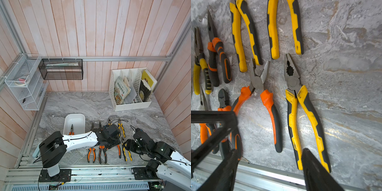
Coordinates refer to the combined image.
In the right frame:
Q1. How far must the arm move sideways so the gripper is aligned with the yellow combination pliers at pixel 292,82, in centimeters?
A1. 3.2 cm right.

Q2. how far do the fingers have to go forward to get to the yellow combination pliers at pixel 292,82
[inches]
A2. 3.7 in.

